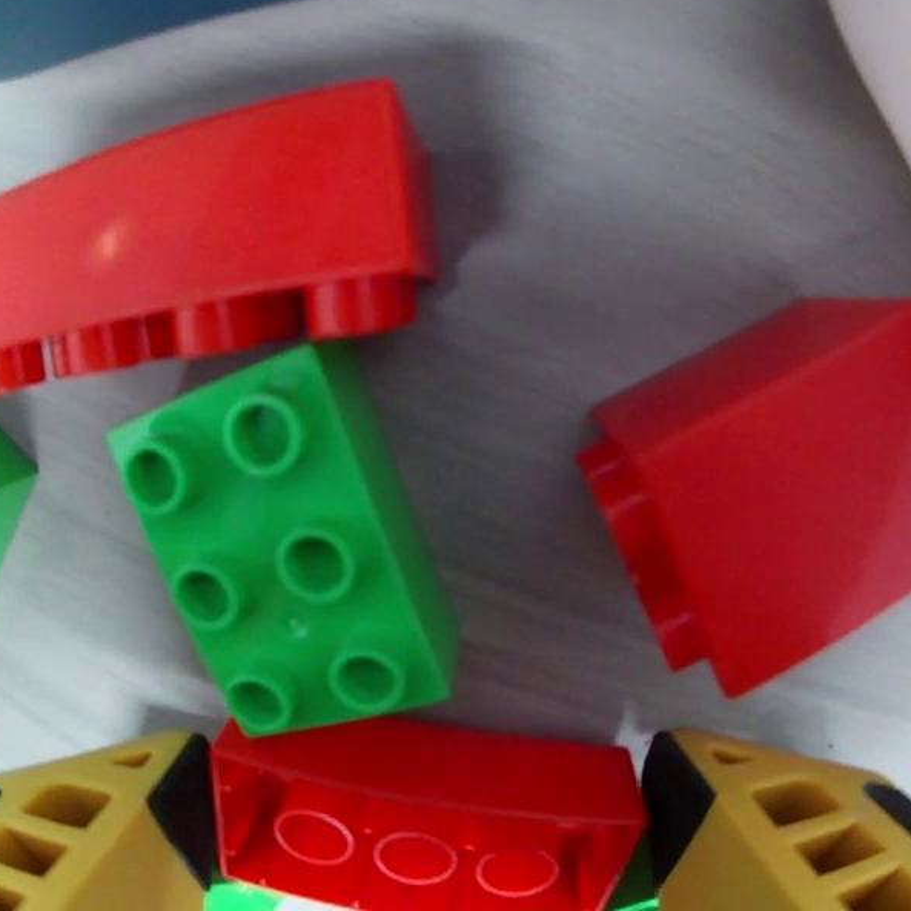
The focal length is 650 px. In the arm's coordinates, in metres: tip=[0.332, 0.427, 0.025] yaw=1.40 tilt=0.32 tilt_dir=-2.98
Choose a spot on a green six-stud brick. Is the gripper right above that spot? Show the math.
Green six-stud brick: at (263, 487)
Spot straight below the gripper: (456, 771)
Offset right in the image ~ -0.021 m
Offset up in the image ~ 0.047 m
Image right, in the arm's axes = (cos(yaw), sin(yaw)) = (cos(1.40), sin(1.40)) = (0.170, 0.985)
Image up, in the arm's axes = (-sin(yaw), cos(yaw)) = (-0.985, 0.170)
Move = offset right * image right + offset up * image up = -0.021 * (0.170, 0.985) + 0.047 * (-0.985, 0.170) = (-0.050, -0.013) m
Target = tip + move = (0.332, 0.427) + (-0.050, -0.013) = (0.282, 0.414) m
Length of the move = sqrt((-0.050)**2 + (-0.013)**2) = 0.052 m
Lined up (within 0.02 m)? 0.052 >= 0.02, so no
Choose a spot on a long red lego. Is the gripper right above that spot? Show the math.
Long red lego: at (243, 228)
Spot straight below the gripper: (456, 771)
Offset right in the image ~ -0.017 m
Offset up in the image ~ 0.075 m
Image right, in the arm's axes = (cos(yaw), sin(yaw)) = (cos(1.40), sin(1.40)) = (0.170, 0.985)
Image up, in the arm's axes = (-sin(yaw), cos(yaw)) = (-0.985, 0.170)
Move = offset right * image right + offset up * image up = -0.017 * (0.170, 0.985) + 0.075 * (-0.985, 0.170) = (-0.077, -0.004) m
Target = tip + move = (0.332, 0.427) + (-0.077, -0.004) = (0.255, 0.423) m
Length of the move = sqrt((-0.077)**2 + (-0.004)**2) = 0.077 m
Lined up (within 0.02 m)? 0.077 >= 0.02, so no
